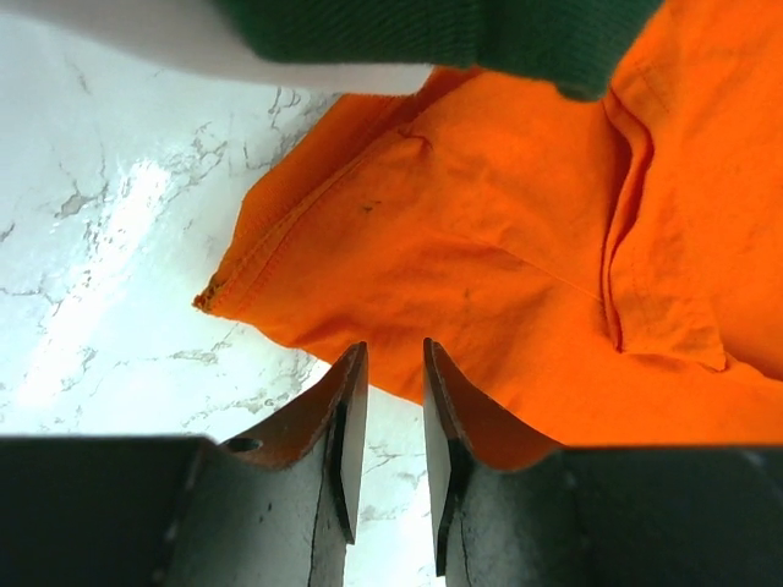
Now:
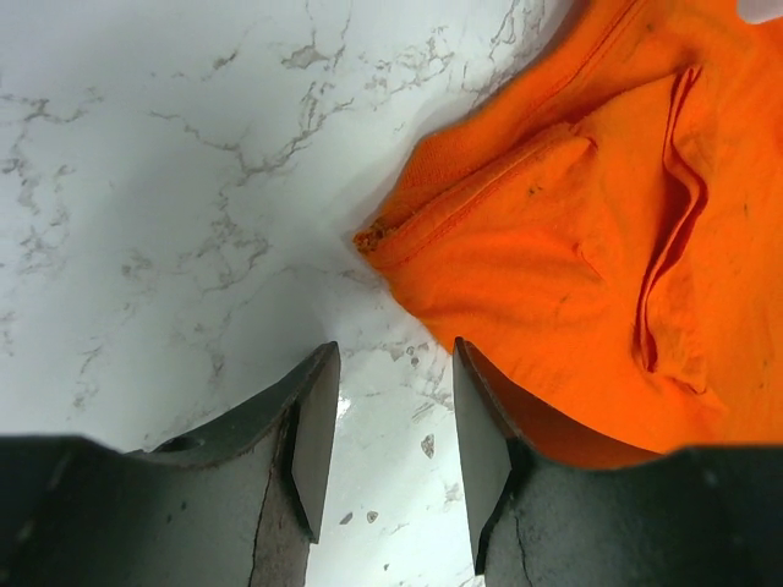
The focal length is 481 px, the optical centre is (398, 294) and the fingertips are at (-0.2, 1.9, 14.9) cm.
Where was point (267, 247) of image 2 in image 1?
[94, 352]
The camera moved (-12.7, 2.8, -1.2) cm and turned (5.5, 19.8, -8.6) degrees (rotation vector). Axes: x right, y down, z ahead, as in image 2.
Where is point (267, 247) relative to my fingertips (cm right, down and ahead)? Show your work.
In image 1: (94, 352)
Lens distortion: small
Without the rotation = (94, 352) rotated by (-5.5, -19.8, 8.6) degrees = (-241, 351)
Shift in x = -241 - 267 = -508 px
Pixels from centre = -241 - 398 = -639 px
Depth = (focal length * move right - pixels from centre * move ahead) / shift = (481 * (-12.7) - (-639) * (-1.2)) / (-508) = (-6108.7 - 766.8) / (-508) = -6875.5 / (-508) = 13.5 cm
Right of the camera = (x - centre x) * depth / focal length = (267 - 398) * 13.5 / 481 = -3.7 cm
Down from the camera = (y - centre y) * depth / focal length = (247 - 294) * 13.5 / 481 = -1.3 cm
From the fingertips = (right, down, depth) - fingertips = (-3.7, -1.3, 13.5) - (-0.2, 1.9, 14.9) = (-3.5, -3.2, -1.4) cm
If I closed now, would that point be between the fingertips? no
